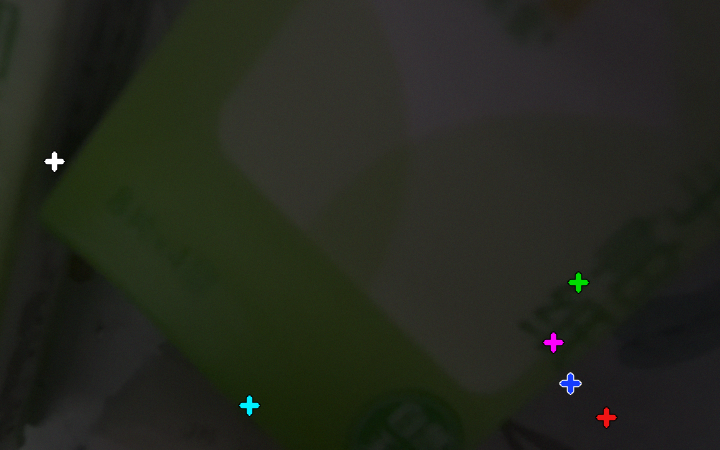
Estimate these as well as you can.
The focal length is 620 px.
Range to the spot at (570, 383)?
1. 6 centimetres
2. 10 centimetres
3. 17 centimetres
2
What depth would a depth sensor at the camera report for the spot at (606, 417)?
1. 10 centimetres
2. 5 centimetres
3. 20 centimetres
1
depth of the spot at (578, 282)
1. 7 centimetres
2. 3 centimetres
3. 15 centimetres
1
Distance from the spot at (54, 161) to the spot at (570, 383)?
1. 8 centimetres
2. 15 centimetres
1
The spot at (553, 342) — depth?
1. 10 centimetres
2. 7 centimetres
2
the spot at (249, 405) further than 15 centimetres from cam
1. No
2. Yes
1
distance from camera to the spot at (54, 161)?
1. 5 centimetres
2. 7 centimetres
2
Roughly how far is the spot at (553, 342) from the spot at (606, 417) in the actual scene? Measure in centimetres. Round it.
4 centimetres
